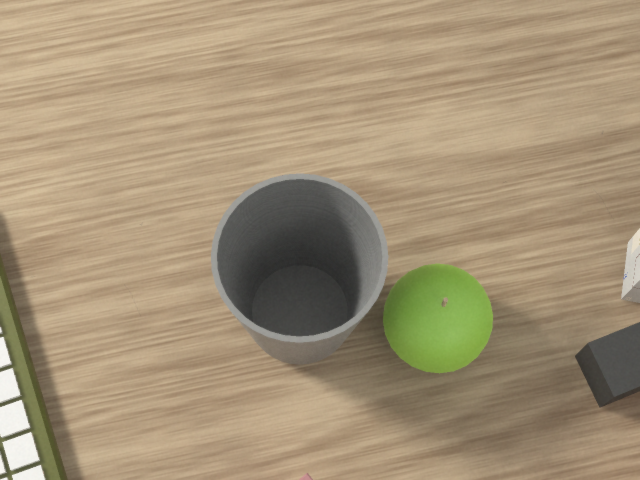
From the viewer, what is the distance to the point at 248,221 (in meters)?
0.611

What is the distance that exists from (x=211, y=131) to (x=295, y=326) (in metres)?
0.135

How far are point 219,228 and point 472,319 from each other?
0.485 ft

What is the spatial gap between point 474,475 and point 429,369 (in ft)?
0.221

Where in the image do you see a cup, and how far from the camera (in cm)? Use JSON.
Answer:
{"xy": [299, 264], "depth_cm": 68.6}

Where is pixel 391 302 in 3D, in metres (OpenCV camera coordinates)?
(0.039, 0.034, 0.642)

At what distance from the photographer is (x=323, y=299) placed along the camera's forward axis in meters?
0.681

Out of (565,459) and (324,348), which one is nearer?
(324,348)

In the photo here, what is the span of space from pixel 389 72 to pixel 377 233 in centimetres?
18.0

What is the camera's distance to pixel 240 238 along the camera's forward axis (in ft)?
2.018

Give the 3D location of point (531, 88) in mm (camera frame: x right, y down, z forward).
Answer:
(132, -95, 731)

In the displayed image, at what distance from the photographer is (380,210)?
2.307 ft

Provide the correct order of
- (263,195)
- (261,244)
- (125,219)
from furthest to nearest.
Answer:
(125,219), (261,244), (263,195)

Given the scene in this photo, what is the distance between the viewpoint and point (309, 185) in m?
0.598

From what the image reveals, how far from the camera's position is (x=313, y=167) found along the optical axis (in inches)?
28.01

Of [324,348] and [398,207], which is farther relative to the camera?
[398,207]

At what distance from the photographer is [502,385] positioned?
67.0 centimetres

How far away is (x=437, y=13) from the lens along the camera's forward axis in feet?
2.449
